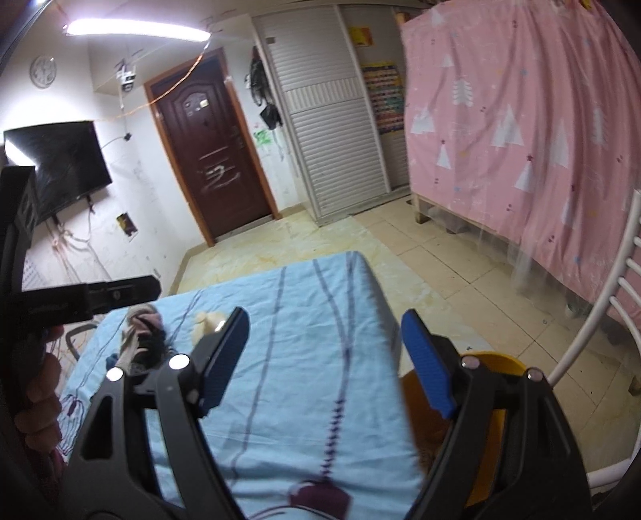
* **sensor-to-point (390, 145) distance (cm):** 209.0
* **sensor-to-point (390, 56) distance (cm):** 168.5
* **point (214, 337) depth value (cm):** 8.4
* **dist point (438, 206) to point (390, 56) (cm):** 153.9
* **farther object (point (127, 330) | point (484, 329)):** point (484, 329)
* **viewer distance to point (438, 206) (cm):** 146.8
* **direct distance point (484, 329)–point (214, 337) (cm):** 117.0
